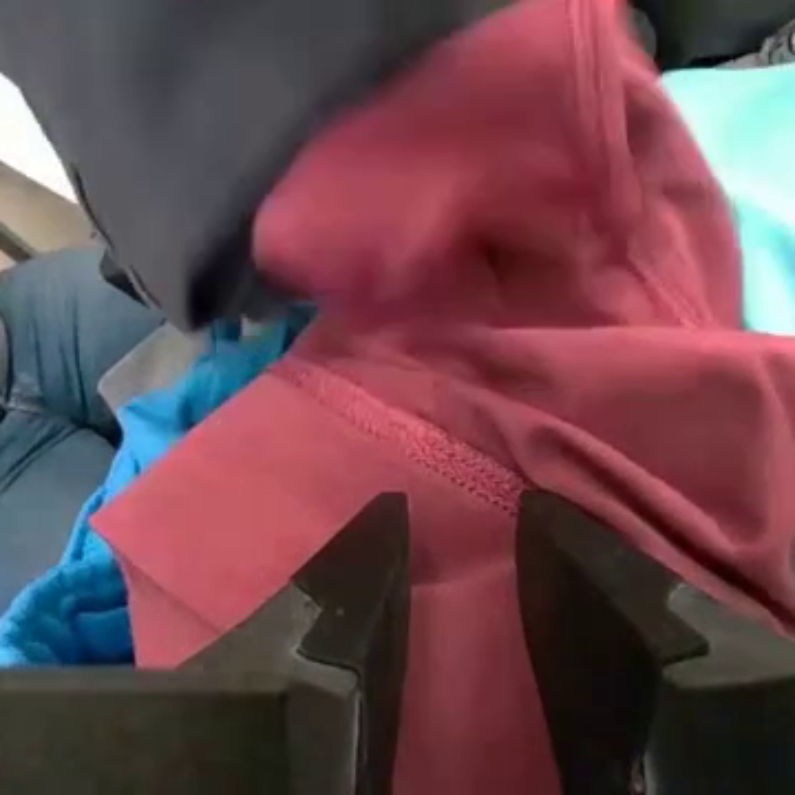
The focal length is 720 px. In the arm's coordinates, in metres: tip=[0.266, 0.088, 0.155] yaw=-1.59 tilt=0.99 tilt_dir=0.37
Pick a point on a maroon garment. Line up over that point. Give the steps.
Maroon garment: at (513, 378)
Where the gripper would land: (460, 527)
Error right in the picture: about 0.012 m
Error up in the picture: about 0.023 m
Picture right, in the arm's axes = (cos(yaw), sin(yaw)) = (cos(-1.59), sin(-1.59)) = (-0.019, -1.000)
Picture up, in the arm's axes = (-sin(yaw), cos(yaw)) = (1.000, -0.019)
Move = error right * picture right + error up * picture up = 0.012 * (-0.019, -1.000) + 0.023 * (1.000, -0.019) = (0.023, -0.012) m
Goal = tip + move = (0.266, 0.088) + (0.023, -0.012) = (0.289, 0.076) m
Length of the move = sqrt(0.023^2 + (-0.012)^2) = 0.026 m
Already lined up (within 0.02 m)? 0.026 >= 0.02, so no
